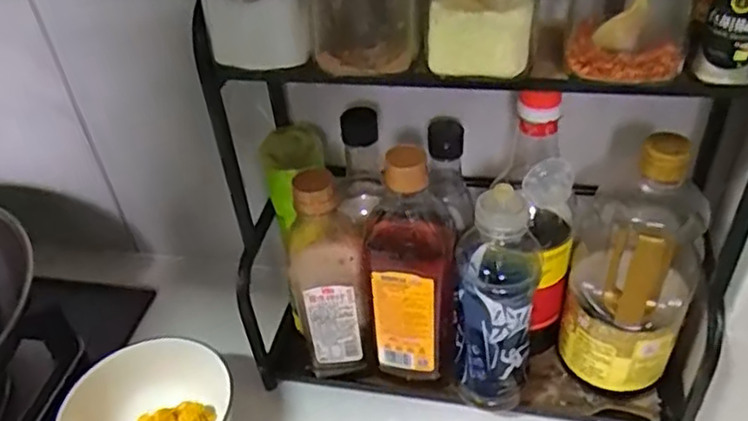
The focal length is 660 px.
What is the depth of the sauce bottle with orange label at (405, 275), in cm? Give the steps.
Opposite edges: (415, 145), (402, 377)
Physical size ≈ 20.2 cm
Size in pixels = sqrt((415 - 402)^2 + (377 - 145)^2) = 232 px
Depth = focal length * physical size / size in pixels = 660 * 20.2 / 232 = 57.5 cm
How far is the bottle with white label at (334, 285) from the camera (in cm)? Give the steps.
Opposite edges: (315, 168), (339, 375)
Physical size ≈ 18.6 cm
Size in pixels = sqrt((339 - 315)^2 + (375 - 168)^2) = 208 px
Depth = focal length * physical size / size in pixels = 660 * 18.6 / 208 = 59.0 cm
